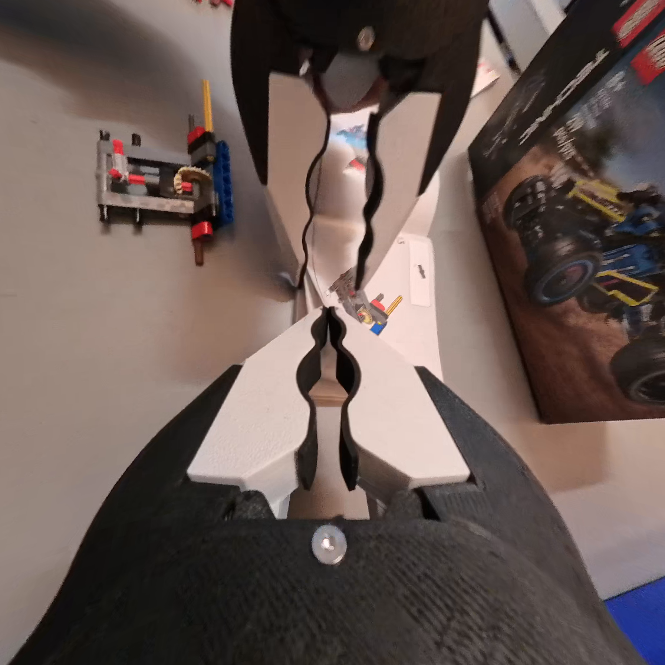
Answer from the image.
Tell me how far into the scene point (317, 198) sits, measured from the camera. Its depth is about 22.1 cm.
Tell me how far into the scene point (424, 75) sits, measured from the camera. Its depth is about 12.3 cm.
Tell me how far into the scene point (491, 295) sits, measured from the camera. Its depth is about 24.4 cm.
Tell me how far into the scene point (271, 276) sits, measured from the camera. Its depth is about 19.7 cm.
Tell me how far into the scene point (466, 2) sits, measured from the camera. Its depth is about 10.8 cm.
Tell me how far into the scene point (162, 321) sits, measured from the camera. Its depth is about 16.9 cm.
